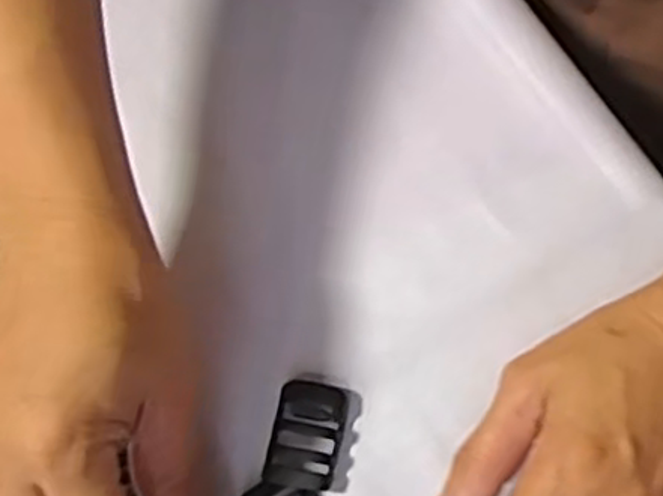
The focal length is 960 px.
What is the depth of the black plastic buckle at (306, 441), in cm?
34.6
